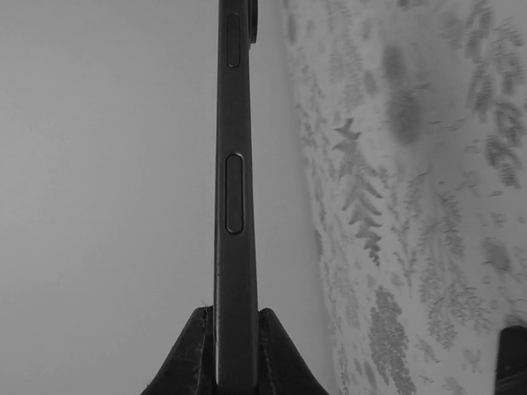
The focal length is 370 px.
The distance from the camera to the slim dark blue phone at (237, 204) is 8 cm.
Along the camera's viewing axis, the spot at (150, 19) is 48 cm out.
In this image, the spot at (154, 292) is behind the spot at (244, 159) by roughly 46 cm.
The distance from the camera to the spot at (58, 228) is 50 cm.
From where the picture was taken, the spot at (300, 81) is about 50 cm away.
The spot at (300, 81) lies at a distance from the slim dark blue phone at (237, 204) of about 46 cm.
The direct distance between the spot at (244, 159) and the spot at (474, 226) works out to 21 cm.
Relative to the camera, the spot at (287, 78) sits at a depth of 54 cm.
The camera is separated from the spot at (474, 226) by 24 cm.
